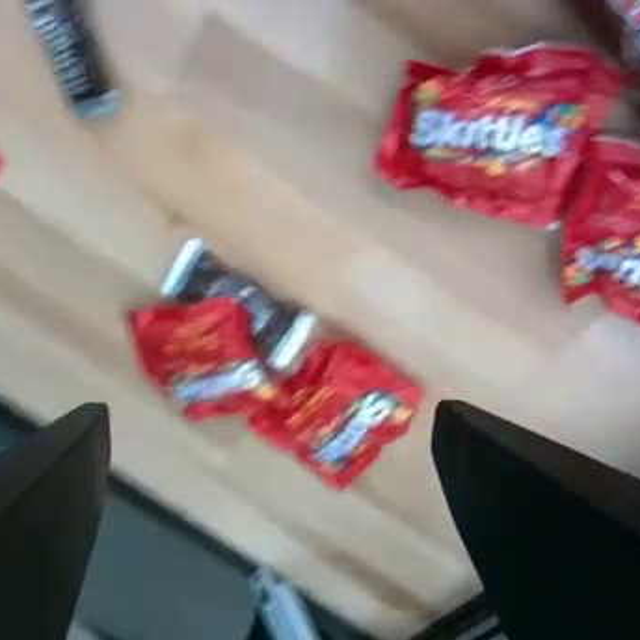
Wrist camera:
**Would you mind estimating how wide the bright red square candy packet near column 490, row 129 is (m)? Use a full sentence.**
Edge to edge, the bright red square candy packet near column 490, row 129 spans 0.072 metres.

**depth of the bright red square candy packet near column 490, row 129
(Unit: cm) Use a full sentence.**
Measured from the camera, the bright red square candy packet near column 490, row 129 is 23.1 centimetres away.

